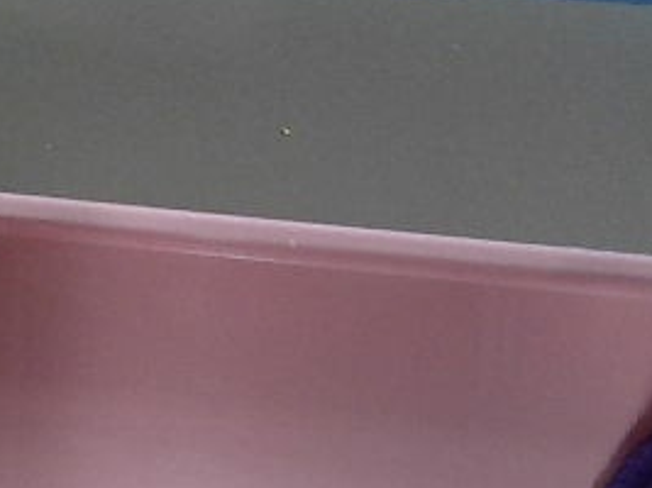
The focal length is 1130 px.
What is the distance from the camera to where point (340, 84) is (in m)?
0.31

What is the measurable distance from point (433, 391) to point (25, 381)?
11.0 centimetres

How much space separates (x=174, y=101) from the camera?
1.010 ft

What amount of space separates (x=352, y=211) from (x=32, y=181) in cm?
8.9

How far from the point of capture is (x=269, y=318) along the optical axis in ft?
1.01

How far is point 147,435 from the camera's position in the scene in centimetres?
30.6

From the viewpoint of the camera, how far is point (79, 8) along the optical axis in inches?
12.02

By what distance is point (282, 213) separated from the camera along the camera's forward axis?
311 millimetres

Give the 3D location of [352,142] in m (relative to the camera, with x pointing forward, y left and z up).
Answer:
(0.312, -0.007, 0.028)

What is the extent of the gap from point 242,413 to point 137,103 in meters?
0.09

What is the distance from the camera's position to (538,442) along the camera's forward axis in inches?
12.34

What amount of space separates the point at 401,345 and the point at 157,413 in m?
0.07

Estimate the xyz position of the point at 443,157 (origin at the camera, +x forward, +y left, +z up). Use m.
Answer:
(0.313, -0.031, 0.024)

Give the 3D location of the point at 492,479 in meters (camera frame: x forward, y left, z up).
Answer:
(0.313, -0.043, -0.062)

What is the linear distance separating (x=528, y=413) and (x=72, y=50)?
15.8cm

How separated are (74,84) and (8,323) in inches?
2.70

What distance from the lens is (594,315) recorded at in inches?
12.35

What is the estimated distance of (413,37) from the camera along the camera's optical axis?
0.31 metres
